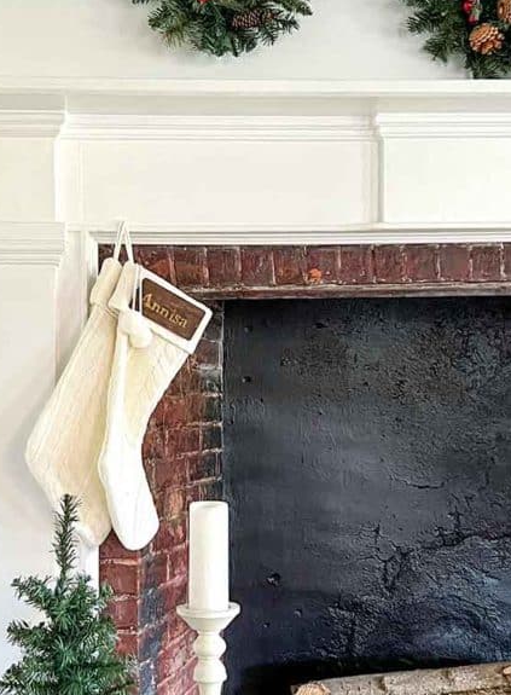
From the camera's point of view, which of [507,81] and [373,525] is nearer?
[507,81]

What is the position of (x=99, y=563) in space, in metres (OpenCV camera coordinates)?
(-0.35, 0.48, 2.40)

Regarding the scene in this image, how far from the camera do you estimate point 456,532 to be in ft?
9.30

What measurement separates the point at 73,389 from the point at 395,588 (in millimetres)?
1063

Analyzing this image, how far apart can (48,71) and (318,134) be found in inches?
23.4

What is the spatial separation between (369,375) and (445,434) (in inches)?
10.0

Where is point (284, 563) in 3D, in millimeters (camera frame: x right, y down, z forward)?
(76, 571, 2856)

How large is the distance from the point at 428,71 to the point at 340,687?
4.80 feet

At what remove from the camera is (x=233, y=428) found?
9.45 feet

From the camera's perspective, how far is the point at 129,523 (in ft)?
7.49

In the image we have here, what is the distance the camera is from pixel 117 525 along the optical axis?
7.44 ft

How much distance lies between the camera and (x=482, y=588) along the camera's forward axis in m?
2.82

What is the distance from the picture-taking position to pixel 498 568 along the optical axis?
283cm

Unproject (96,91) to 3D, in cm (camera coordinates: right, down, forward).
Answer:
(-32, -52, 227)

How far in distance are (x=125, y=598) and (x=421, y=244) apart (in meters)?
1.02

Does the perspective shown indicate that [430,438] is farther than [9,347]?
Yes

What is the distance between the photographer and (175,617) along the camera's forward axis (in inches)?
106

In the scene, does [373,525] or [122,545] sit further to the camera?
[373,525]

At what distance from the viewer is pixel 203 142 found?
2.39 m

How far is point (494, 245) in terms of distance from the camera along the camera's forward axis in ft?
7.89

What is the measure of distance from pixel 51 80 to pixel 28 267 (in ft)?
1.29
